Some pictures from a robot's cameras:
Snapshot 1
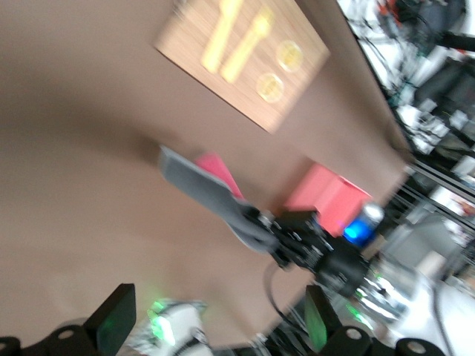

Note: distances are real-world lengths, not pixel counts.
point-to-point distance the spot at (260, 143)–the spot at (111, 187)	36.3 cm
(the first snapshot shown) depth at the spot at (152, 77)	52.0 cm
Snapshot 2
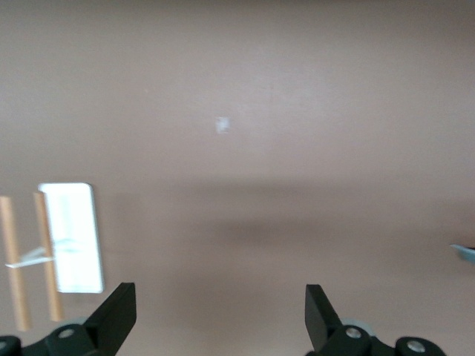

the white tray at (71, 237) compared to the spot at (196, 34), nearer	the spot at (196, 34)
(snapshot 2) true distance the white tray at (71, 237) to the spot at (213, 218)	31.6 cm
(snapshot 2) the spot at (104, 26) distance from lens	53.6 cm
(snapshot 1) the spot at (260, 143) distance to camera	73.3 cm
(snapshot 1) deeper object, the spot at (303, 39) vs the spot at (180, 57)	the spot at (303, 39)
